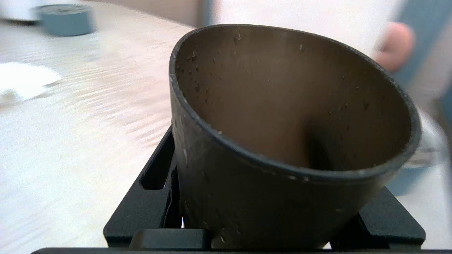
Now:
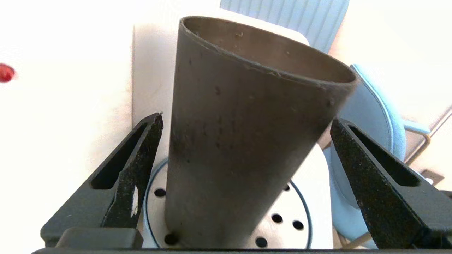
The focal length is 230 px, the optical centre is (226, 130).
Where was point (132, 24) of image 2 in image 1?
[366, 34]
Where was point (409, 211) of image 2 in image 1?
on the gripper
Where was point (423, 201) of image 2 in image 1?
on the gripper
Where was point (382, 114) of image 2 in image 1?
out of view
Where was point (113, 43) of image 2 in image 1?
[356, 43]
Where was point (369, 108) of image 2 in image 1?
out of view
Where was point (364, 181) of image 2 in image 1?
on the gripper
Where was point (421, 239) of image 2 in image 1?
on the gripper
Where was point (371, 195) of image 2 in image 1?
on the gripper
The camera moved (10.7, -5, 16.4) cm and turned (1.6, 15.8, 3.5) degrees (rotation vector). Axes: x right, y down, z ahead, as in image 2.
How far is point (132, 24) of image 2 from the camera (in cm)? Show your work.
Same point in image 1: (366, 34)
Lens distortion: small
Corrected for the turn = (366, 34) rotated by (-1.6, -15.8, -3.5) degrees = (284, 46)
Disparity in x = 284 - 132 = 152 px
Pixels from centre = 284 - 226 = 58 px
Depth = (focal length · move right - pixels from centre · move ahead) / disparity = (230 · 10.7 - 58 · 16.4) / 152 = (2461 - 951.2) / 152 = 1509.8 / 152 = 9.9 cm
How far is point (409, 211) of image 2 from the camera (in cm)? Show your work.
Same point in image 1: it moves with the camera, so can't triangulate
Depth ≈ 7.0 cm
